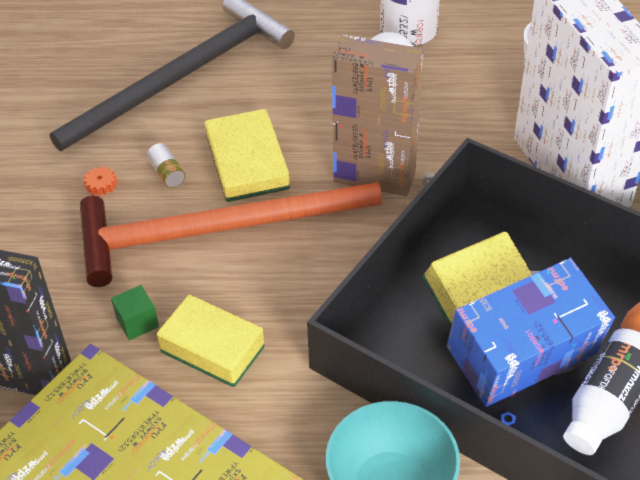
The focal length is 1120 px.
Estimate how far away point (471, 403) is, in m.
1.067
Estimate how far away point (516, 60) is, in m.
1.406
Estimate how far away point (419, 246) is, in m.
1.200
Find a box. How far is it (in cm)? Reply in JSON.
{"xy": [375, 113], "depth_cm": 117.4}
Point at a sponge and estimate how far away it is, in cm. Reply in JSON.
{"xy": [211, 340], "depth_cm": 108.7}
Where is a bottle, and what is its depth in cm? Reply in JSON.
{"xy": [606, 393], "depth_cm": 97.9}
